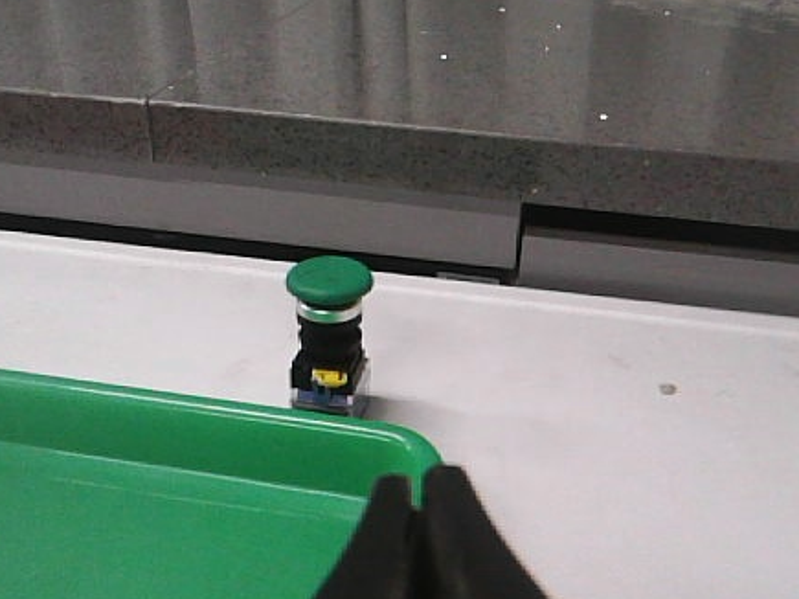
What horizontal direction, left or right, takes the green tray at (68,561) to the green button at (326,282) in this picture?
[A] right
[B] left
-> A
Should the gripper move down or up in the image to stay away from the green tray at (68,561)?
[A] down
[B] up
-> B
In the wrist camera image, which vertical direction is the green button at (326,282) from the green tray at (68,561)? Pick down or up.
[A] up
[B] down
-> A
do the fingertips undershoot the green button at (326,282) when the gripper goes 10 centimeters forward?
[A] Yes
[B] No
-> A
